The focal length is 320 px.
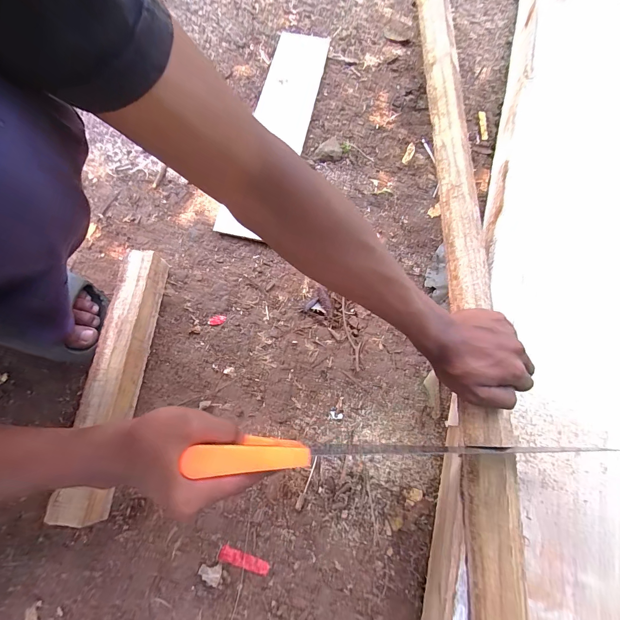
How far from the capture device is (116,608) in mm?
353

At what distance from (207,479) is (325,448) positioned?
207mm

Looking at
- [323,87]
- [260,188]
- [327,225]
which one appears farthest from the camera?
[323,87]

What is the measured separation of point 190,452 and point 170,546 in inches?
8.68

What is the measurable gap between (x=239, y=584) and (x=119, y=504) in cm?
16.9

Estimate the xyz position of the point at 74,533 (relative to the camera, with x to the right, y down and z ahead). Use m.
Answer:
(-0.272, 0.259, 0.375)

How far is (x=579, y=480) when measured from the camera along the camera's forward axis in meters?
0.402

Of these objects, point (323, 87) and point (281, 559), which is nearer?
point (281, 559)

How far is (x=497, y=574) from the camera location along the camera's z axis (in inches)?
12.21

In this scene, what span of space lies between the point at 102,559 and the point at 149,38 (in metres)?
0.491

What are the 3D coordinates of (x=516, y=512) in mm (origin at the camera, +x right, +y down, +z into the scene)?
(210, 206, 331)

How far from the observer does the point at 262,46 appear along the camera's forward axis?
674mm

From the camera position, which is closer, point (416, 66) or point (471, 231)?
point (471, 231)

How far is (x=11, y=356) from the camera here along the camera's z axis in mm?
439

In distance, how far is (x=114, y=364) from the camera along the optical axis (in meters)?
0.407

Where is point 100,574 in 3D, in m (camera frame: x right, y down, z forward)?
(-0.234, 0.296, 0.363)

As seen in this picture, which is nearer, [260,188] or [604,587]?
[260,188]

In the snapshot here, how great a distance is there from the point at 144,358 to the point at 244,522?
242mm

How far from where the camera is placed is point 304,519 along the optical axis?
0.390 metres

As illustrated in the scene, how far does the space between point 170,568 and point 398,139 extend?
0.733 m

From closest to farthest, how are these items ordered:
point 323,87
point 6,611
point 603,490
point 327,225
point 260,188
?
1. point 260,188
2. point 327,225
3. point 6,611
4. point 603,490
5. point 323,87

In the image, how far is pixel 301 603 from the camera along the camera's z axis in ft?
1.187

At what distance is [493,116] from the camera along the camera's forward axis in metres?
0.641
